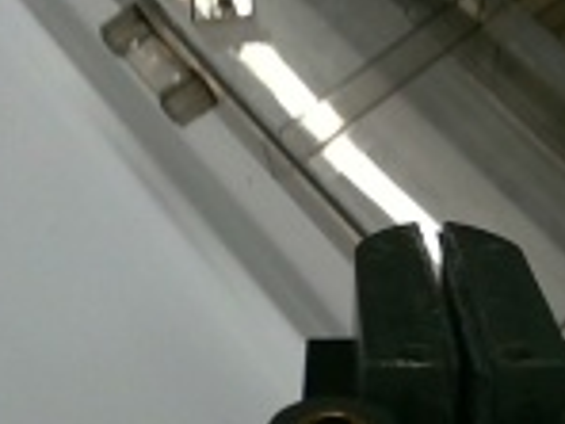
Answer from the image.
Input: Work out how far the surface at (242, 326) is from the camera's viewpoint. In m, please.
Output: 0.213
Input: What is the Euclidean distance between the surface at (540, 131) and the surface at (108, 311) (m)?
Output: 0.128
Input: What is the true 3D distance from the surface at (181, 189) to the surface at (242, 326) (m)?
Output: 0.044
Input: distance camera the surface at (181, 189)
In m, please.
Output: 0.233
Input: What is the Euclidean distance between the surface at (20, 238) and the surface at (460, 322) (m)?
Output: 0.170
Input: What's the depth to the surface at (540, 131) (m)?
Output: 0.231
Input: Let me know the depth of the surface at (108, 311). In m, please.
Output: 0.218
